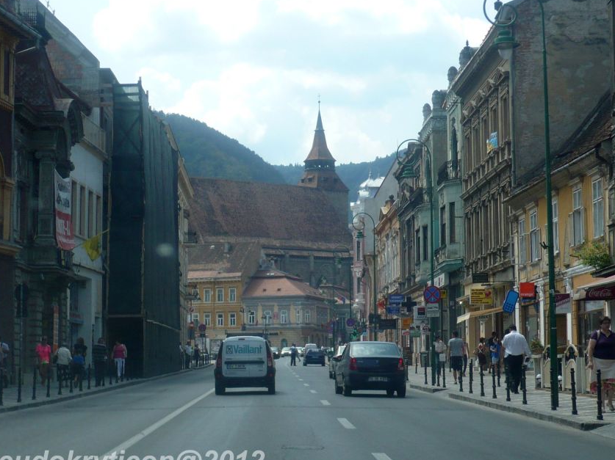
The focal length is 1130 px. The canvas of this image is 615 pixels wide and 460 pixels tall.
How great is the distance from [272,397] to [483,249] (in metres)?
22.4

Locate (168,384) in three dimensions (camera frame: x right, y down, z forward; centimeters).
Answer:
(-552, 614, 4508)

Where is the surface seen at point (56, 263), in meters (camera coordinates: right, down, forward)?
(-9.22, 1.22, 41.63)

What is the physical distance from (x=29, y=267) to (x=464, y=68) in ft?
72.7

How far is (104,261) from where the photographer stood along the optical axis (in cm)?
5408

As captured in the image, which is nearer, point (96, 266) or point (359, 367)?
point (359, 367)

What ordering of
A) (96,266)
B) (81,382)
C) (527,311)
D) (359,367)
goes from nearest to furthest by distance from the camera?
(359,367) → (81,382) → (527,311) → (96,266)

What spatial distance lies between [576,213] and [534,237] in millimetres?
5292

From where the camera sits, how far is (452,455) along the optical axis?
1402 centimetres

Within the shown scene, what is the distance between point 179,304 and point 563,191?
44337mm

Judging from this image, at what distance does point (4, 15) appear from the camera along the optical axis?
117 ft

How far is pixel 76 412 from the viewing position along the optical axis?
24.1 m

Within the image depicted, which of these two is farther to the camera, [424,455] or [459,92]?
[459,92]

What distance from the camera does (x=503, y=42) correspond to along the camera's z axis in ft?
81.2

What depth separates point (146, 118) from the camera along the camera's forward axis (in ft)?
187

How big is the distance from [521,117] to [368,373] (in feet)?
56.4

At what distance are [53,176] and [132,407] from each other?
18456mm

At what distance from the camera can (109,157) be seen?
181 ft

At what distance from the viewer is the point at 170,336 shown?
6662 centimetres

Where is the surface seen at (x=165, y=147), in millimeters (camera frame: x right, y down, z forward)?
(-8615, -5044, 68630)

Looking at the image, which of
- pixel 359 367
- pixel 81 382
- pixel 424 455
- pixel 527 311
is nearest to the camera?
pixel 424 455

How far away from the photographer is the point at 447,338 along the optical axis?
204 feet

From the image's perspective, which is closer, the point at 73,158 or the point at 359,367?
the point at 359,367
